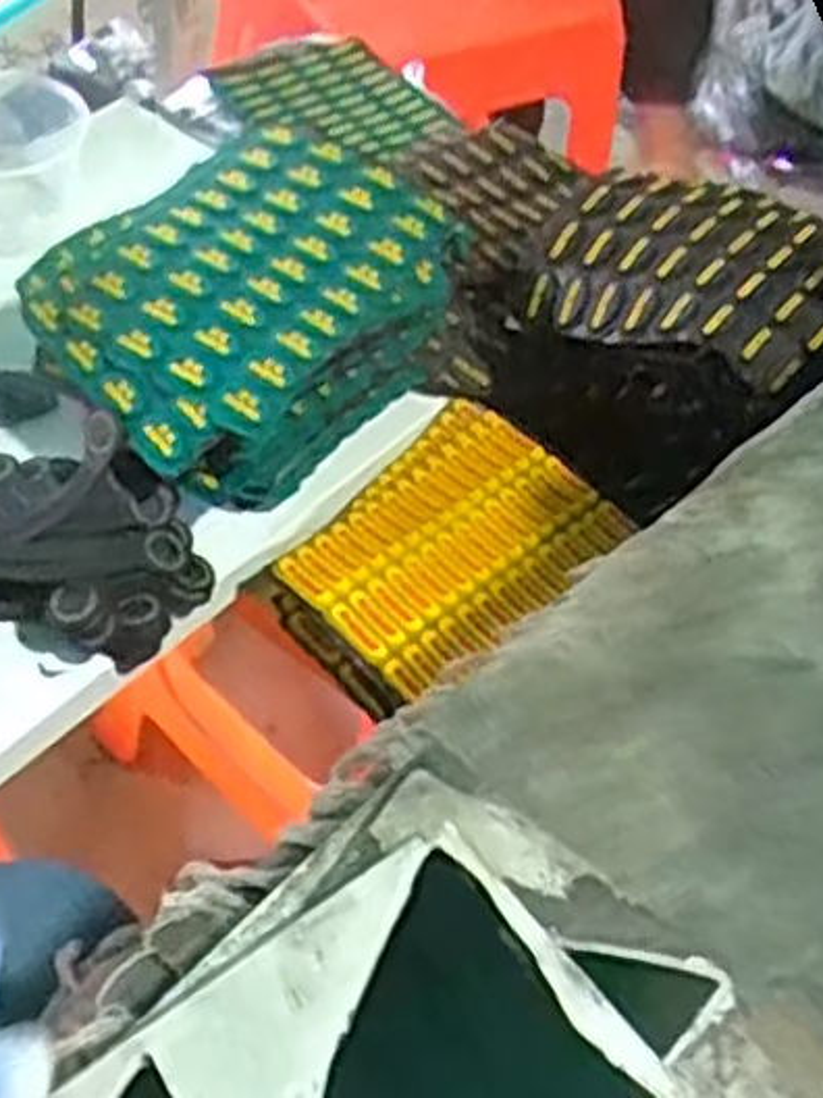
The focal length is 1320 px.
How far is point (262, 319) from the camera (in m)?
0.711
